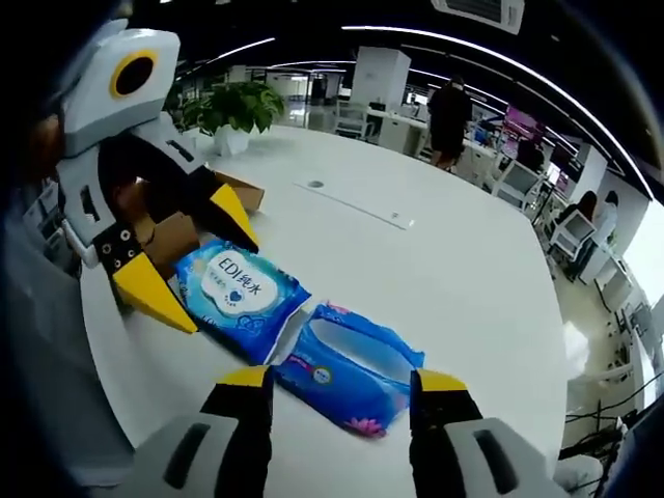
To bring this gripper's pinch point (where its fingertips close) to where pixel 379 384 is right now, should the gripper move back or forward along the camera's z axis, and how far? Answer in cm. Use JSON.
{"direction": "forward", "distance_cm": 3.1}

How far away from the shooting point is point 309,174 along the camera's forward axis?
565 millimetres

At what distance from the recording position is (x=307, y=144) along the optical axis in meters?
0.804

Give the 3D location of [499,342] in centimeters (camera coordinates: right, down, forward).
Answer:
(24.7, 11.8, 26.2)

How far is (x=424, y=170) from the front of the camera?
767 millimetres

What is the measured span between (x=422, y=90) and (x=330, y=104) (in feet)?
8.757

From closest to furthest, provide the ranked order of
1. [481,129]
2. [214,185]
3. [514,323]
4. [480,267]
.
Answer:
[214,185], [514,323], [480,267], [481,129]

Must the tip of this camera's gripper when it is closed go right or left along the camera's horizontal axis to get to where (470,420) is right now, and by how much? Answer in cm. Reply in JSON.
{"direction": "right", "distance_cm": 3.5}

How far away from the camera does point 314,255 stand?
1.126 feet

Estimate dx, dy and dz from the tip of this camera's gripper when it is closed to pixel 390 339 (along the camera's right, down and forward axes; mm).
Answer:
(35, 13, 67)

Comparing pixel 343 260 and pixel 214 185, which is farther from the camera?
pixel 343 260

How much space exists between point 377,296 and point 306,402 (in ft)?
0.559

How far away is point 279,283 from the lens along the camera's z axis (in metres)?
0.255

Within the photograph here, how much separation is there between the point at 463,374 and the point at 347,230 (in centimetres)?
30.5

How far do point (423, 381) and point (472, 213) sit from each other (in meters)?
0.631

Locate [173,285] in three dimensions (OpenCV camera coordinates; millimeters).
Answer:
(-254, 28, 262)

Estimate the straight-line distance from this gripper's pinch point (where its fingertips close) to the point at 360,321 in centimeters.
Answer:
8.7

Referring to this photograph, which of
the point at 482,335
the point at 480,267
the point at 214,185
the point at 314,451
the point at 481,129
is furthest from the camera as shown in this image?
the point at 481,129

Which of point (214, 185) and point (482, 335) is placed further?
point (482, 335)

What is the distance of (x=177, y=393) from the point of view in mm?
164

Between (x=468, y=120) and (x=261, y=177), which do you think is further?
(x=468, y=120)

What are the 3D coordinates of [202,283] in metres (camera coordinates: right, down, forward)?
(-0.171, 0.020, 0.233)

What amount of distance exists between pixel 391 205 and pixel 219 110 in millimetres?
634

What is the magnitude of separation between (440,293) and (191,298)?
13.97 inches

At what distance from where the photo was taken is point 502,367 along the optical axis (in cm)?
23.1

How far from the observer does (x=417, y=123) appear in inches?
103.29

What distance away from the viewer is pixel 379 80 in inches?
147.09
